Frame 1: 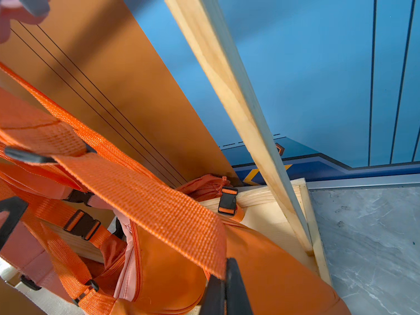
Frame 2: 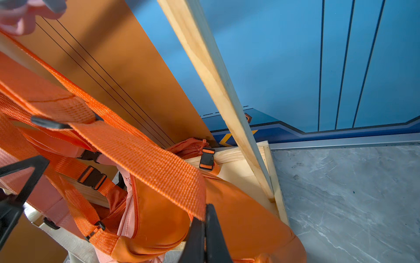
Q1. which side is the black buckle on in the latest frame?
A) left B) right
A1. A

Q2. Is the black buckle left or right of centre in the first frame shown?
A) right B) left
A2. B

